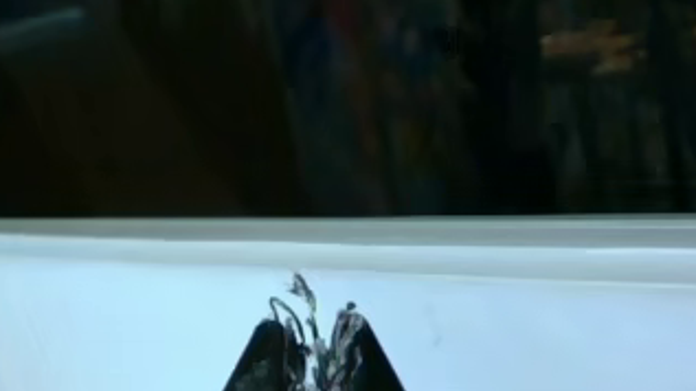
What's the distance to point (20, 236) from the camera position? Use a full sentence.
The distance between the lens and point (20, 236) is 85.9 centimetres.

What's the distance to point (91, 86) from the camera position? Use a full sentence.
The distance between the lens and point (91, 86) is 98.5 centimetres.

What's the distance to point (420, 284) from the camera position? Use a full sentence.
The distance between the lens and point (420, 284) is 58.2 centimetres.

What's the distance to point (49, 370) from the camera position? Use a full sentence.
The distance between the lens and point (49, 370) is 90.6 centimetres.

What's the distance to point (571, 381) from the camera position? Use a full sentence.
The distance between the lens and point (571, 381) is 55.3 centimetres.

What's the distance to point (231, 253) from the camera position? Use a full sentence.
The distance between the lens and point (231, 253) is 67.4 centimetres.

